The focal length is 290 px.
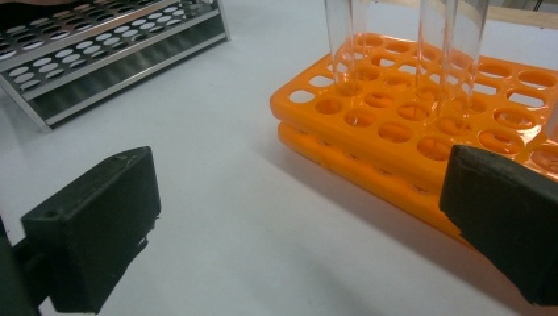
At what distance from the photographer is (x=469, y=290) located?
0.143 meters

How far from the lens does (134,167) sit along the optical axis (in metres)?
0.074

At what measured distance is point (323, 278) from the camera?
156 millimetres

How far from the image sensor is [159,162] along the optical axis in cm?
23.8

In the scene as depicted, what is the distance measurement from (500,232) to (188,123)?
0.820 ft

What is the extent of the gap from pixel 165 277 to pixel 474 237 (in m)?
0.158

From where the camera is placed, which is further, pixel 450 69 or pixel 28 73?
pixel 28 73

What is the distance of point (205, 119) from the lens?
10.69 inches

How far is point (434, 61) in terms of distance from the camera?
15.3cm

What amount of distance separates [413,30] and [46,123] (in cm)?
41.7

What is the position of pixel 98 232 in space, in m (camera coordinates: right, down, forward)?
(-0.039, 0.016, 0.061)

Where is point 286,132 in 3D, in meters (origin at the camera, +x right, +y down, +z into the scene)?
(0.005, -0.018, 0.205)

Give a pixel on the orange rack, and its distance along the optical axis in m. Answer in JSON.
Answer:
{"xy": [396, 119], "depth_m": 0.164}

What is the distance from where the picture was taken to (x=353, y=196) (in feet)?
0.624

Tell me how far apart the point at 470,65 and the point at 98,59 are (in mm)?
325

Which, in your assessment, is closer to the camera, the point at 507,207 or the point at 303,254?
the point at 507,207

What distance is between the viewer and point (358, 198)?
189 mm

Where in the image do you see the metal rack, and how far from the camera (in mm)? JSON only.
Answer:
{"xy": [99, 59], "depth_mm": 294}

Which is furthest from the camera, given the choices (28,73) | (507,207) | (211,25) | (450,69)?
(211,25)
